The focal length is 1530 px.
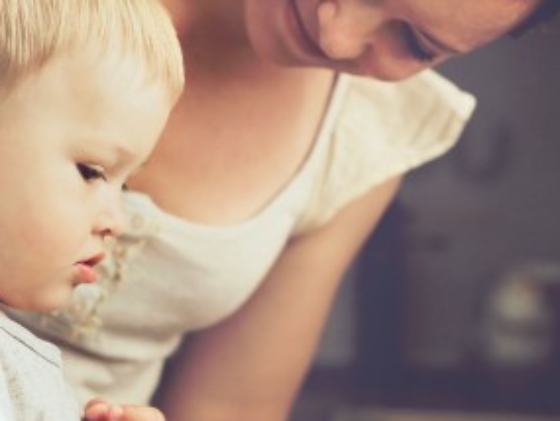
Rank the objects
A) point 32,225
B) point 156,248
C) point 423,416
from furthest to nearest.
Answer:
point 423,416 → point 156,248 → point 32,225

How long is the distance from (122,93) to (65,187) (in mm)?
55

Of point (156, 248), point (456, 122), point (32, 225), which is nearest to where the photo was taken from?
point (32, 225)

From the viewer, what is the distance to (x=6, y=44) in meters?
0.73

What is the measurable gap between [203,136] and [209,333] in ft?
0.64

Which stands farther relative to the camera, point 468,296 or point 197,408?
point 468,296

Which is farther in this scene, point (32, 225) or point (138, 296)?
point (138, 296)

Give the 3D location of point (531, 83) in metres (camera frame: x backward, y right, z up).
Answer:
(-2.39, 0.39, 0.20)

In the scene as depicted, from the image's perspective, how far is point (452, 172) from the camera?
2.39 m

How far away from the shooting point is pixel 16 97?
2.42 feet

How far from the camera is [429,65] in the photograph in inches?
41.6

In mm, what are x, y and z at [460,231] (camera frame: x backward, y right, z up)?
(-2394, 279, -32)

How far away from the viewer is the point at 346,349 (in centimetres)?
245

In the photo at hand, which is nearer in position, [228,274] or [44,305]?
[44,305]

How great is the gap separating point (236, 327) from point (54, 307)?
487mm

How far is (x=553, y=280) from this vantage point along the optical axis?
2271mm

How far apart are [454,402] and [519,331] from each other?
16cm

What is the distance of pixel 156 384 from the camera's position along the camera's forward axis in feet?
4.23

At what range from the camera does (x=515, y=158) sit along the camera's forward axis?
239 cm

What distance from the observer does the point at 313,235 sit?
1.27 metres

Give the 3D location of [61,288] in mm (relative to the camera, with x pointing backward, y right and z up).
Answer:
(-769, -110, -39)

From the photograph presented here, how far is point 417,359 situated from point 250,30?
1.43 meters

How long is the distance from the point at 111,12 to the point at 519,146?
5.59 ft
